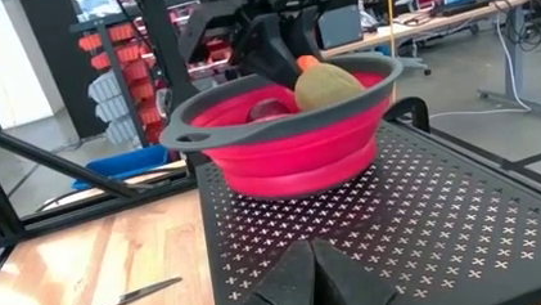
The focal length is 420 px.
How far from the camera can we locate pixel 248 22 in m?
0.372

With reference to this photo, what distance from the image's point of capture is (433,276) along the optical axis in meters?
0.221

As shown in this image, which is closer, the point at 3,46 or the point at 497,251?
the point at 497,251

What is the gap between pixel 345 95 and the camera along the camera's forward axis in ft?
1.056

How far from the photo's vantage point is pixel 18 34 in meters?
4.827

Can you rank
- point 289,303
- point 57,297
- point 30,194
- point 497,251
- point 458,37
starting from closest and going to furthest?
point 289,303 → point 497,251 → point 57,297 → point 30,194 → point 458,37

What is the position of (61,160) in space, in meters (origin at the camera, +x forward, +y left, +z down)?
(0.709, 0.362, 0.014)

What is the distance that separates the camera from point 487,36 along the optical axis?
5.100 m

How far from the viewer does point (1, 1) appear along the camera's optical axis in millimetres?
4691

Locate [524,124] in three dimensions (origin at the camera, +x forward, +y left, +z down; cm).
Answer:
(273.6, -167.3, -18.2)

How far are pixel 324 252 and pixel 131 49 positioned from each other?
2.716m

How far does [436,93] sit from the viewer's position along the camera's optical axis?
3738 mm

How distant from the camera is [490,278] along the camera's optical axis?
8.24 inches

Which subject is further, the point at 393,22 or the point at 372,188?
the point at 393,22

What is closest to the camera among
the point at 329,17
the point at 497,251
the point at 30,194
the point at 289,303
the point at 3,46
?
the point at 289,303

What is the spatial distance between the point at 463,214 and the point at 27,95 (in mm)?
5733

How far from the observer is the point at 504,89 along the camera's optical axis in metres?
3.359

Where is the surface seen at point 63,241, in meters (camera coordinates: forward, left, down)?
(0.696, 0.356, 0.153)

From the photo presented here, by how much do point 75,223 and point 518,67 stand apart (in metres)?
3.054

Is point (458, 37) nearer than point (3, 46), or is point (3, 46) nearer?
point (3, 46)

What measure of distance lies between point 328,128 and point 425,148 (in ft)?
0.428

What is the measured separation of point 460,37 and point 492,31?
0.367 m

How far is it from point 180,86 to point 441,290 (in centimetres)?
56.8
